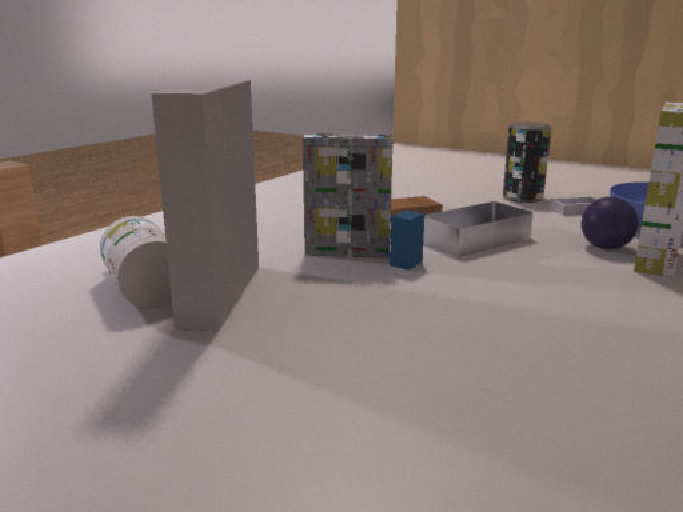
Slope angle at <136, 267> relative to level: 90 degrees
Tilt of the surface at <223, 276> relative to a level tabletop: 90 degrees
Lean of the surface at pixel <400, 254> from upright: 0 degrees
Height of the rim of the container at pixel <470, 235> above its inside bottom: 34mm
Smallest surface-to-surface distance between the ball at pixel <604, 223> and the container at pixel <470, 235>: 60mm
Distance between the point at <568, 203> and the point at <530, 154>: 98mm
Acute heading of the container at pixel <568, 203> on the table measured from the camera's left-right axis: 15 degrees
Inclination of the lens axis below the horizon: 20 degrees
